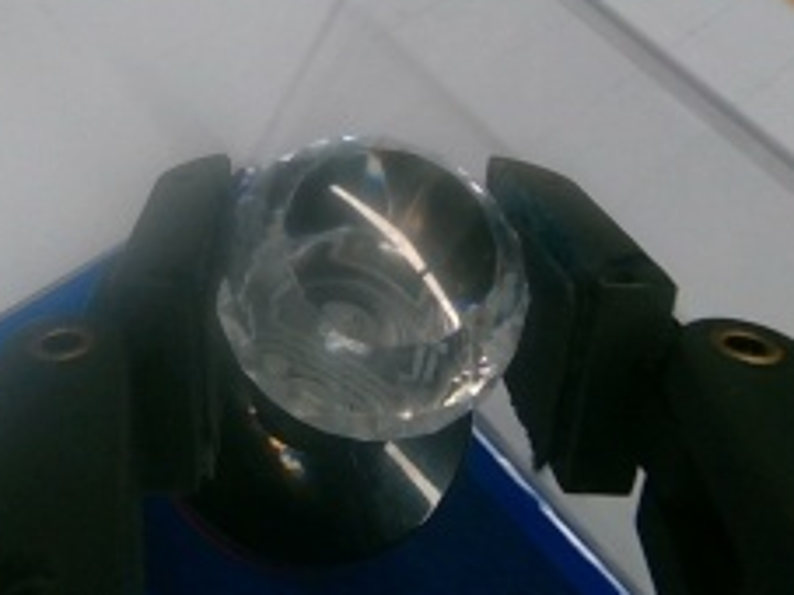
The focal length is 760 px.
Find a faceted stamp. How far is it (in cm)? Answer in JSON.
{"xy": [369, 288], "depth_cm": 8.7}
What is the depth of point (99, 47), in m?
0.23
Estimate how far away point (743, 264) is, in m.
0.22
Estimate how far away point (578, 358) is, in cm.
7.8
